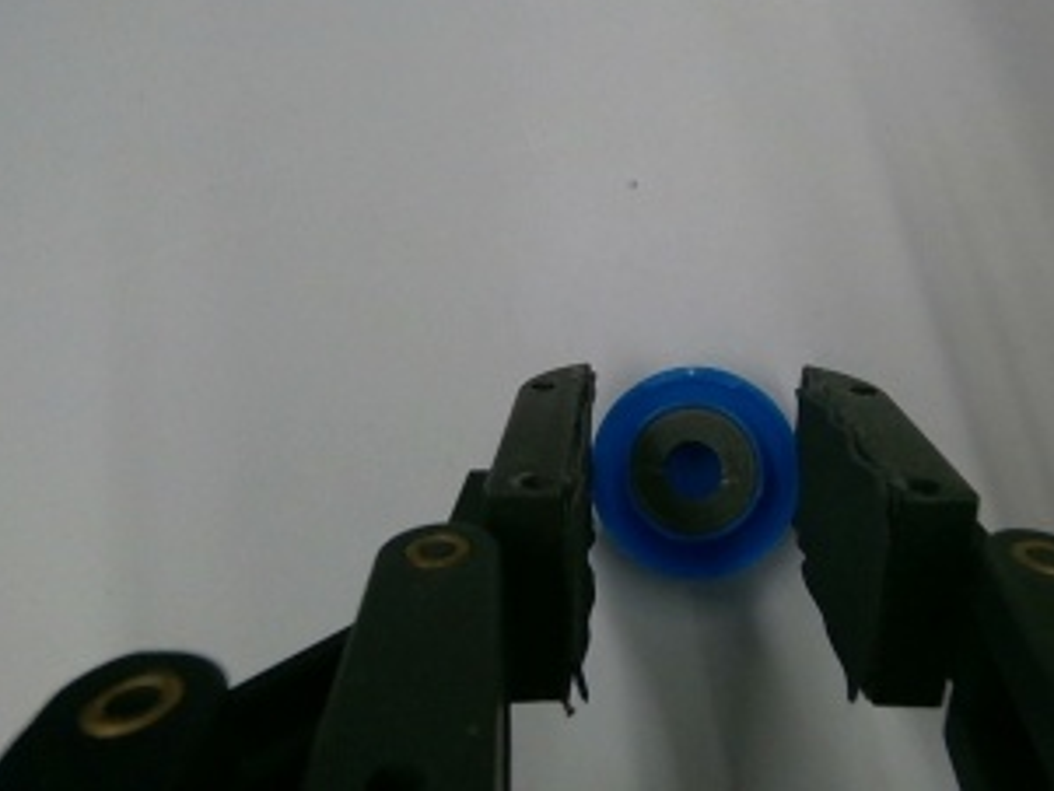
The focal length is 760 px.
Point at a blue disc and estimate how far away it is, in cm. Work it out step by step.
Pixel: (695, 446)
Endpoints: (695, 369), (695, 575)
Size in the image = 575 − 369 = 206 px
Physical size ≈ 2.4 cm
Distance = focal length × physical size ÷ size in the image = 760 × 2.4 ÷ 206 = 8.9 cm
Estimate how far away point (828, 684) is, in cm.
10.5
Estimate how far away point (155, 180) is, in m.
0.139
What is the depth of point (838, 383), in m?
0.093
